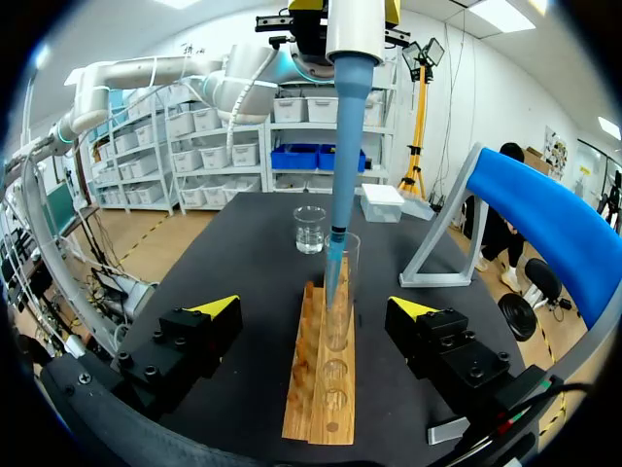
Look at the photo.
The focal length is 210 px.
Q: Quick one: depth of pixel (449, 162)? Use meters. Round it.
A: 2.1
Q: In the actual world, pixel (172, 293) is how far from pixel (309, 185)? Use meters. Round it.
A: 1.9
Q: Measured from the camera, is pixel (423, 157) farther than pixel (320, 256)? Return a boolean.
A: true
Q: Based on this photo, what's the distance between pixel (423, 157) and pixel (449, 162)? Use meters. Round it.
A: 0.4
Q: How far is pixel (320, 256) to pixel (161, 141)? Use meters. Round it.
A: 2.6
